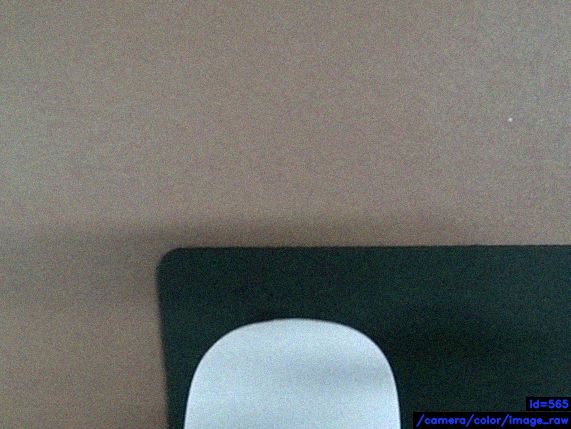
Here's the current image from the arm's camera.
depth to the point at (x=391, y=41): 0.19m.
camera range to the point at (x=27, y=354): 0.23m.
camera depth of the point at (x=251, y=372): 0.15m.
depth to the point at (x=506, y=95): 0.18m.
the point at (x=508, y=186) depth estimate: 0.19m.
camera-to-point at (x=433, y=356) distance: 0.20m.
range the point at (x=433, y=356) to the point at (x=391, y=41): 0.11m.
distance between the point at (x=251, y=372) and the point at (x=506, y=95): 0.12m.
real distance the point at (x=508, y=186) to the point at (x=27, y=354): 0.20m.
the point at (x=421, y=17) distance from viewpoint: 0.19m.
